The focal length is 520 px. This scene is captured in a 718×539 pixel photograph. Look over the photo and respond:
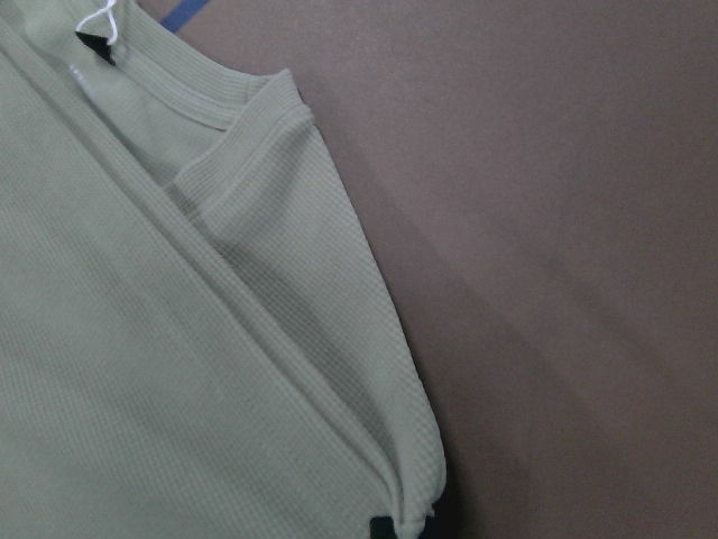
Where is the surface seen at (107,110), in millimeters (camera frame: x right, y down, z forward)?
(-110, -69, 226)

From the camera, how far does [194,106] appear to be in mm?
215

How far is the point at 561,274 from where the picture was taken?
6.96 inches

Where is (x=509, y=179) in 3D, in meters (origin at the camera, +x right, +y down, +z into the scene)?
(0.053, -0.032, 0.186)

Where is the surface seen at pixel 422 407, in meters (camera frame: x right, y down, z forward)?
(0.021, 0.046, 0.172)

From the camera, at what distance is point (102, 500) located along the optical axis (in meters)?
0.195

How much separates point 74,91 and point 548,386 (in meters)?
0.232

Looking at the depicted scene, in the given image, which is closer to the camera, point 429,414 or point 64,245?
point 429,414

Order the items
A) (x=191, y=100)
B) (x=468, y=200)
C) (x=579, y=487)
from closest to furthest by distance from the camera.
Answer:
(x=579, y=487) < (x=468, y=200) < (x=191, y=100)

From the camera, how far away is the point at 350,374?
0.615 feet

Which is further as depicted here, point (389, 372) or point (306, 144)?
point (306, 144)

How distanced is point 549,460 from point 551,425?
0.037ft

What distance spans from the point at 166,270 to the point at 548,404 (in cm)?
15.1

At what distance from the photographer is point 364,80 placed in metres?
0.204

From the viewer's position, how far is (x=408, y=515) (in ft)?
0.522

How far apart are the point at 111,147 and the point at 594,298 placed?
0.657 ft

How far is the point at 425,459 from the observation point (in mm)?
163

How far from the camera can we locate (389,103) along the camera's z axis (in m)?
0.200

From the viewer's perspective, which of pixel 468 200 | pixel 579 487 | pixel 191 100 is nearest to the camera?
pixel 579 487

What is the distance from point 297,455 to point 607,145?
0.153 meters

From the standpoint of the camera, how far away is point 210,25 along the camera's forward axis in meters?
0.223
